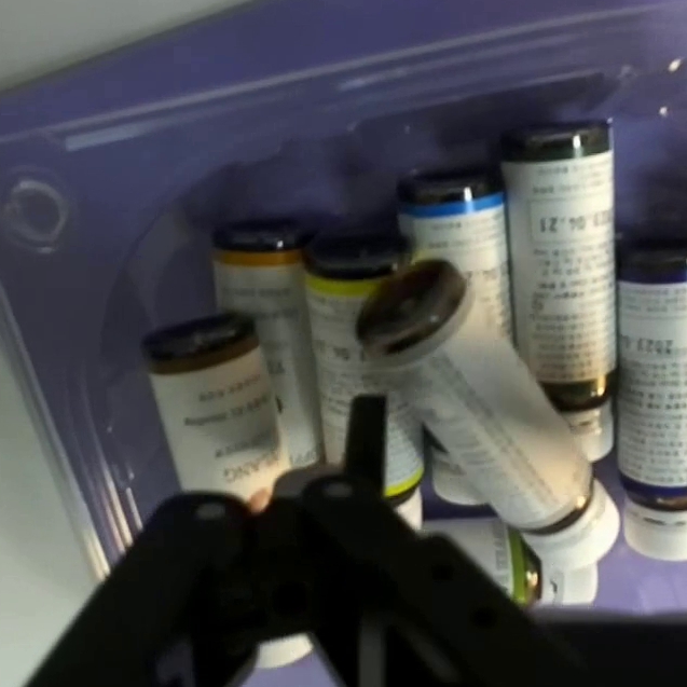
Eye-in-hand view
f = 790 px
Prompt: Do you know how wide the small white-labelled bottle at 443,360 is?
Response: 0.9 in

